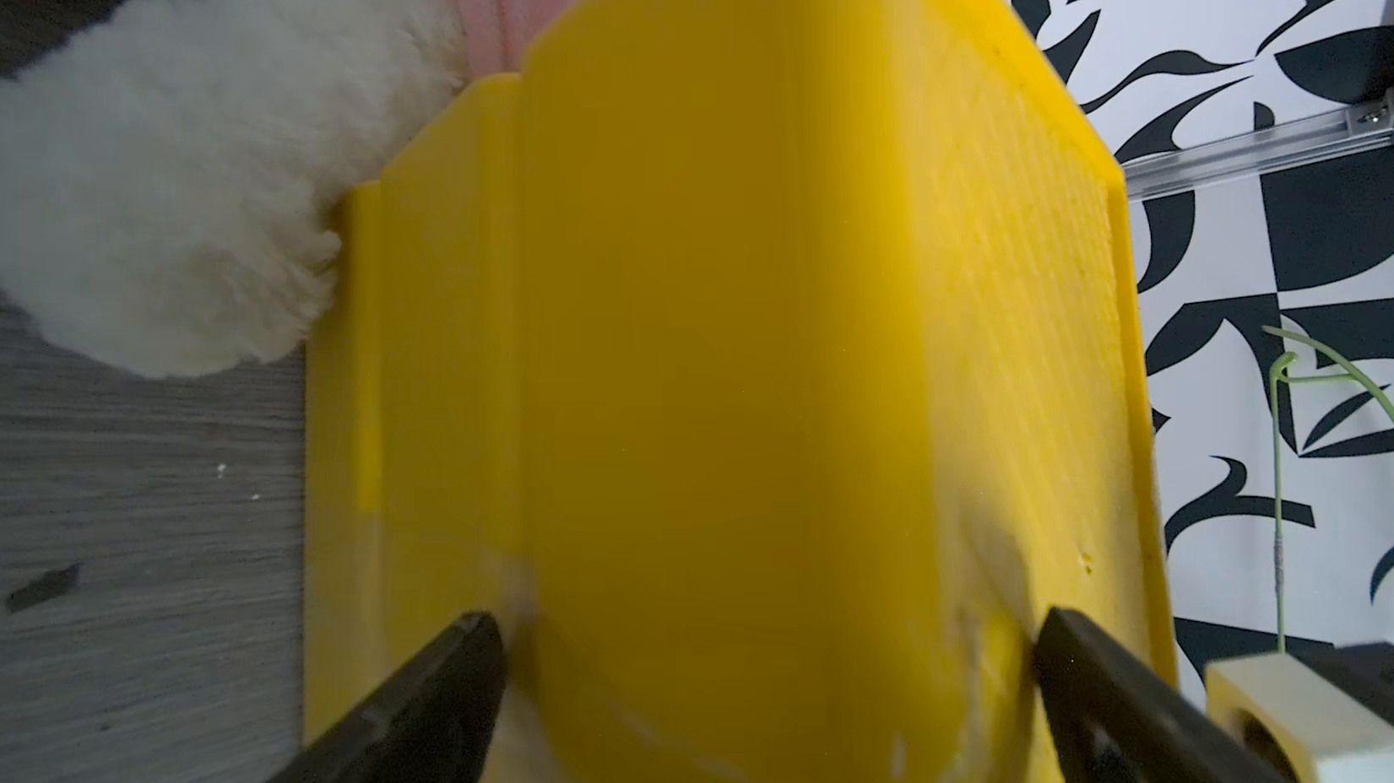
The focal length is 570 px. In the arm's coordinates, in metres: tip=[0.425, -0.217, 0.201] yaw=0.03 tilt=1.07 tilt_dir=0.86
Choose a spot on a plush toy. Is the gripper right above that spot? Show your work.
Plush toy: pixel (166, 153)
Where the gripper would land: (759, 645)
Offset right in the picture ≈ -0.076 m
Offset up in the picture ≈ 0.092 m
Picture right, in the arm's axes = (cos(yaw), sin(yaw)) = (cos(0.03), sin(0.03)) = (1.000, 0.030)
Picture up, in the arm's axes = (-sin(yaw), cos(yaw)) = (-0.030, 1.000)
Move = offset right · picture right + offset up · picture up = -0.076 · (1.000, 0.030) + 0.092 · (-0.030, 1.000) = (-0.079, 0.090) m
Goal = tip + move = (0.425, -0.217) + (-0.079, 0.090) = (0.346, -0.127) m
Length of the move = √((-0.079)² + 0.090²) = 0.120 m
Lined up (within 0.02 m)? 0.120 ≥ 0.02, so no
